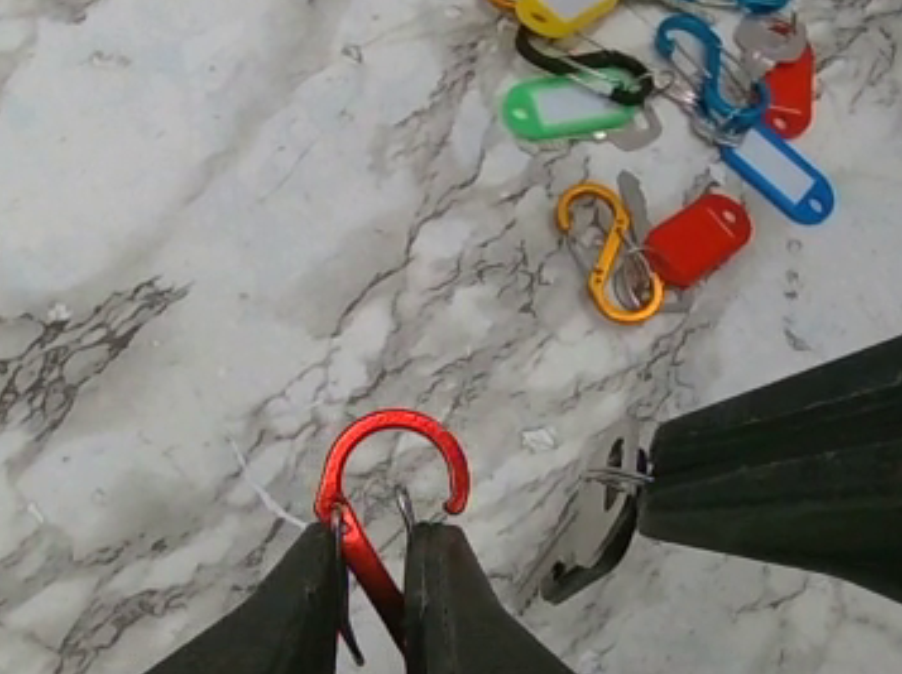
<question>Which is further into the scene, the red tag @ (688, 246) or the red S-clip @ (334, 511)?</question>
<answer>red tag</answer>
